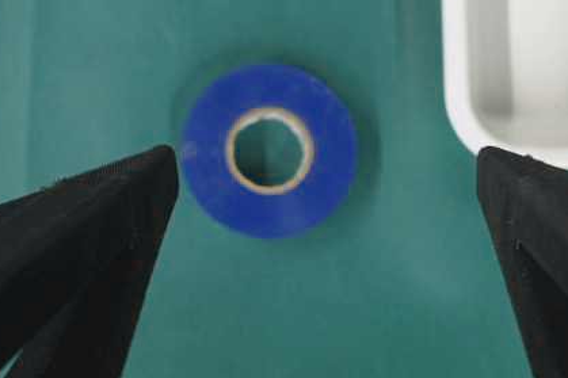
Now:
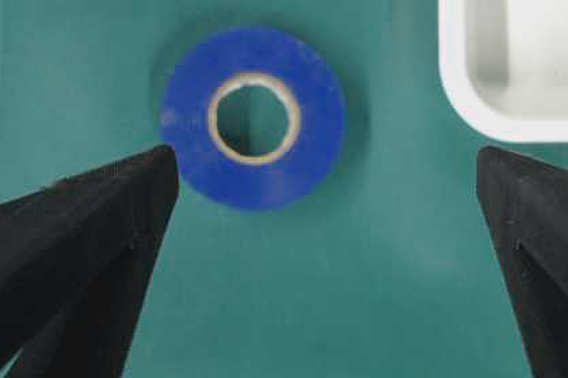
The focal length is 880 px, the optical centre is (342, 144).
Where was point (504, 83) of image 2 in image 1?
[509, 115]
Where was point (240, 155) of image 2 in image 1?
[256, 185]
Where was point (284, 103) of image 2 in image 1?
[297, 136]
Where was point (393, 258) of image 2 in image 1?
[404, 284]
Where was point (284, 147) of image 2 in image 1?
[298, 177]
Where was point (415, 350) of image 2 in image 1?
[426, 373]
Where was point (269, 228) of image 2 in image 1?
[284, 255]
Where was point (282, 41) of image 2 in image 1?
[295, 77]
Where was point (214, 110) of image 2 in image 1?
[232, 142]
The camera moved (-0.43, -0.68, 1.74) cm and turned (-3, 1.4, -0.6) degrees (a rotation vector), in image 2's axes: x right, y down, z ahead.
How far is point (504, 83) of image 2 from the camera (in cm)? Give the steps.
Same point in image 1: (509, 115)
Lens distortion: small
Corrected for the turn = (509, 115) rotated by (3, -1.4, 0.6) degrees = (488, 71)
Disparity in x = 488 - 504 = -16 px
Pixels from centre = 488 - 342 = 146 px
Depth = (focal length * move right - pixels from centre * move ahead) / disparity = (880 * (-0.43) - 146 * 1.74) / (-16) = (-378.4 - 254.04) / (-16) = -632.44 / (-16) = 39.5 cm
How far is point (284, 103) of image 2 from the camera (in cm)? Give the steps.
Same point in image 1: (297, 136)
Lens distortion: small
Corrected for the turn = (297, 136) rotated by (3, -1.4, 0.6) degrees = (276, 89)
Disparity in y = 89 - 103 = -14 px
Pixels from centre = 89 - 144 = -55 px
Depth = (focal length * move down - pixels from centre * move ahead) / disparity = (880 * (-0.68) - (-55) * 1.74) / (-14) = (-598.4 - (-95.7)) / (-14) = -502.7 / (-14) = 35.9 cm
